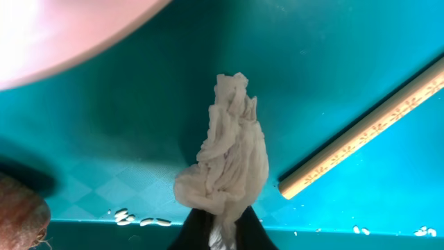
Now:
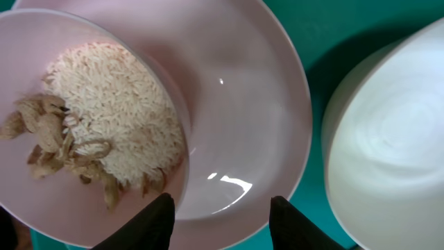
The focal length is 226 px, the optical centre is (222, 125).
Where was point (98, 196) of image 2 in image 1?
out of view
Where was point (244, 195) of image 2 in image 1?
out of view
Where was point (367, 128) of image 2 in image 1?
out of view
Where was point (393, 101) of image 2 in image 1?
out of view
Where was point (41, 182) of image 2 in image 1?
out of view
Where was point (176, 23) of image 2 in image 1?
out of view
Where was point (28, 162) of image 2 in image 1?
out of view
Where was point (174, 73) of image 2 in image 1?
out of view
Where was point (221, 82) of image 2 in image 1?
out of view
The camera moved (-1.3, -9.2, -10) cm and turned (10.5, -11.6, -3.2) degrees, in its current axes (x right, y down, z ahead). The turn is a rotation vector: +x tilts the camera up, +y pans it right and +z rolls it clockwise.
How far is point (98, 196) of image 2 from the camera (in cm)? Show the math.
In image 1: out of view, so can't triangulate
Depth ≈ 15.9 cm
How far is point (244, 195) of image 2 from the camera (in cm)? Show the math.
In image 1: out of view, so can't triangulate
Depth ≈ 15.5 cm
